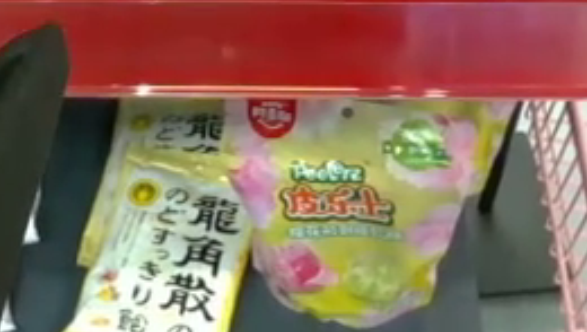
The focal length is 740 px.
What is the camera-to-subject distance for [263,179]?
1.724 ft

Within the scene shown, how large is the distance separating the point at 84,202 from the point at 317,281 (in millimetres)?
235

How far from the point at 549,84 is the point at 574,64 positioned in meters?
0.011

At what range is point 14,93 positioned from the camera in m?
0.100

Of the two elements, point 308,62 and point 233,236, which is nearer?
point 308,62

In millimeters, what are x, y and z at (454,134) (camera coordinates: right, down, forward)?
(104, -21, 484)

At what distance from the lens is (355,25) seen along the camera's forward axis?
0.244 meters

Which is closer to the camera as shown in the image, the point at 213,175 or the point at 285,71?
the point at 285,71

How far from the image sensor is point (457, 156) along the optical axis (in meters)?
0.485

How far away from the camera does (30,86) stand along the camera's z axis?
0.105 metres

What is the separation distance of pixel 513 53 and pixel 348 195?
27.7 cm

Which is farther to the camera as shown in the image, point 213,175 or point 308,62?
point 213,175

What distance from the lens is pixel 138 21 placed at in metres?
0.244

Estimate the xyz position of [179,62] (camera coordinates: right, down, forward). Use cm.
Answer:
(-3.9, -3.6, 25.2)

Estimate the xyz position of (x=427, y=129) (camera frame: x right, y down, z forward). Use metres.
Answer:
(0.087, -0.024, 0.487)

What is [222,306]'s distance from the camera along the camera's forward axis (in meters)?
0.607

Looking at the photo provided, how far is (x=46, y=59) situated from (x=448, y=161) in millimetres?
398

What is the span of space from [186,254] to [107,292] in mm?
68

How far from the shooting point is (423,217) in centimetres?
51.4

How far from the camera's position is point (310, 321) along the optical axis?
24.33 inches

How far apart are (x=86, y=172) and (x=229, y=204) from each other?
146mm
